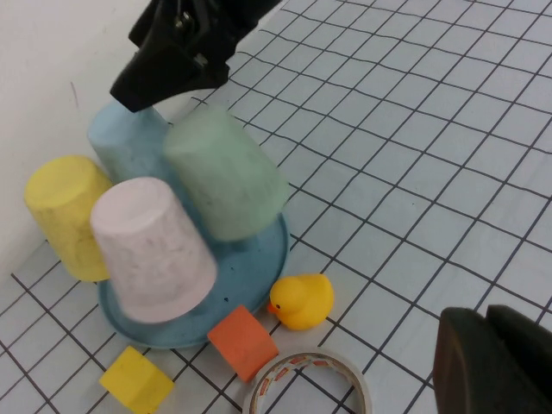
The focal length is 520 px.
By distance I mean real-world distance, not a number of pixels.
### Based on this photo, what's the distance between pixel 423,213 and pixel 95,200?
about 280 millimeters

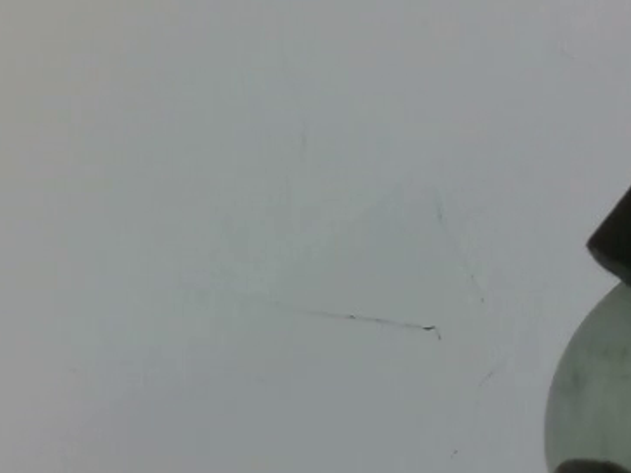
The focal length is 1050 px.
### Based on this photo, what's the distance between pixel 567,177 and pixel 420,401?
about 144 millimeters

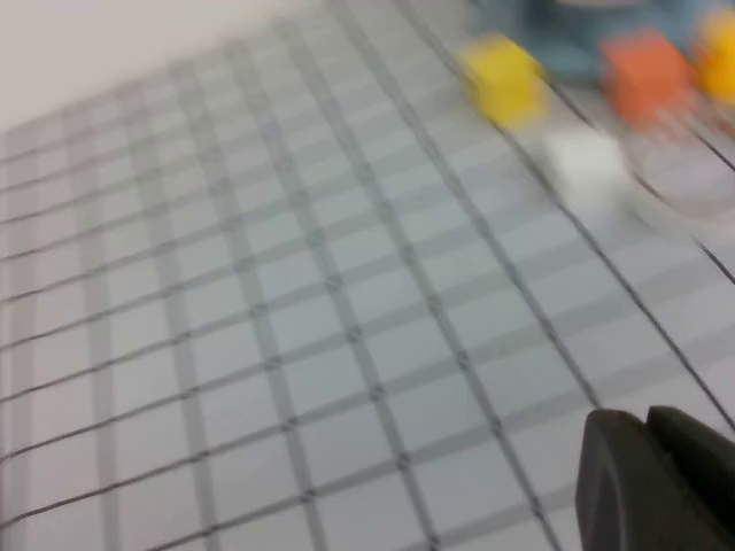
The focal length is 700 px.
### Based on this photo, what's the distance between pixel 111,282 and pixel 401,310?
about 201 millimeters

